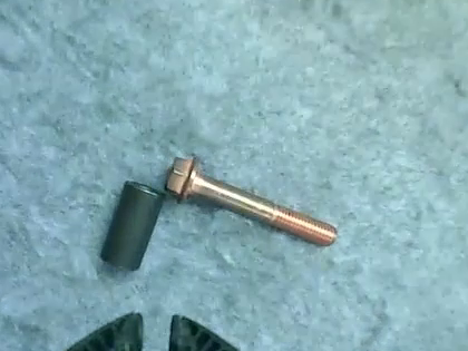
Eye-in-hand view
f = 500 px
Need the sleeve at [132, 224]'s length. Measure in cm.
Approximately 3.7 centimetres
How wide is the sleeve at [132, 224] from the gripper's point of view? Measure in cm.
Approximately 1.8 centimetres
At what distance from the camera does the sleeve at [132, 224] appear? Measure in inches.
Approximately 8.1 inches
